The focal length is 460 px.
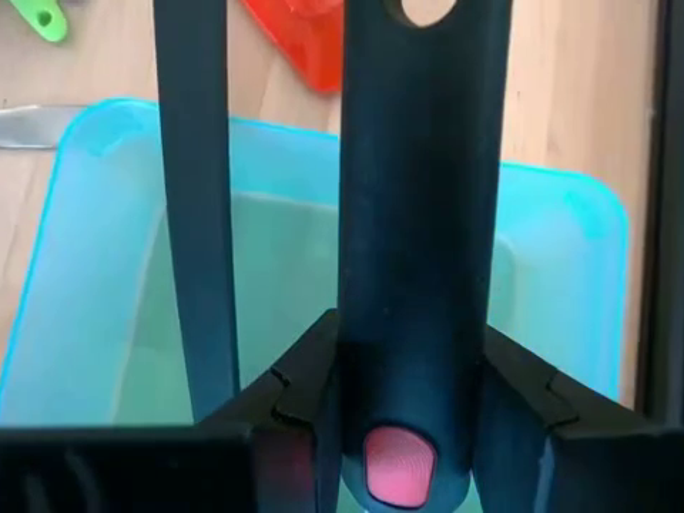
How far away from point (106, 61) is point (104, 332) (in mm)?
126

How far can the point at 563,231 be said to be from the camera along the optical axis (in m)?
0.21

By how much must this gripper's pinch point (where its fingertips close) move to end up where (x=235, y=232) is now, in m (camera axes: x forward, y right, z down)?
(0.101, -0.062, -0.029)

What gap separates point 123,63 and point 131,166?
0.05 meters

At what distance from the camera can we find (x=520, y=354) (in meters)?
0.08

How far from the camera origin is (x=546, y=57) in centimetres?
22.9

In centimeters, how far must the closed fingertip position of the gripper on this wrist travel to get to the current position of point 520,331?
12.0

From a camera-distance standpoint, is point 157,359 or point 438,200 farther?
point 157,359

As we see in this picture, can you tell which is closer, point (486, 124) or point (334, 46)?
point (486, 124)

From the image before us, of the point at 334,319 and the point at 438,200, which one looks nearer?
the point at 438,200

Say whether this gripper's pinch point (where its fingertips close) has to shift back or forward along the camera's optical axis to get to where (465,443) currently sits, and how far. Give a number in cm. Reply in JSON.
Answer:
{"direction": "back", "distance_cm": 2.5}

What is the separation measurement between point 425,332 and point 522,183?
15.2 cm

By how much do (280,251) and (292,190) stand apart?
1.14 inches

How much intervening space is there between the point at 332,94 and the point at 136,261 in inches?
4.66

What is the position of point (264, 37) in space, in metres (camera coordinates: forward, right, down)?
(0.225, -0.038, -0.106)

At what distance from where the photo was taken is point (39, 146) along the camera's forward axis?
21.3cm

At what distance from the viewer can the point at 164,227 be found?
0.687 ft

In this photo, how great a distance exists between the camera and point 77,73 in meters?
0.22

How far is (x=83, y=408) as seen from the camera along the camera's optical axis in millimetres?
197

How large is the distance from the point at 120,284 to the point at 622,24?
0.912 feet

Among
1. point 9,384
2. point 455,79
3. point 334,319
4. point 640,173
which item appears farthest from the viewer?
point 640,173

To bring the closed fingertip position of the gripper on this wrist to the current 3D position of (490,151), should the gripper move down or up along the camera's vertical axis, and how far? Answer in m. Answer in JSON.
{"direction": "up", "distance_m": 0.035}

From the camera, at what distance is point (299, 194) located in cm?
21.3

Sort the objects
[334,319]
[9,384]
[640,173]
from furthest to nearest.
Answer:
[640,173] > [9,384] > [334,319]

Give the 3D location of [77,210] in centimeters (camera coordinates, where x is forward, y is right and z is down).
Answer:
(20.9, -11.8, -2.1)

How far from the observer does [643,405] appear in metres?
0.20

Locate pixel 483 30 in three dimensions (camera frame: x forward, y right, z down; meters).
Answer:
(0.068, 0.021, -0.034)
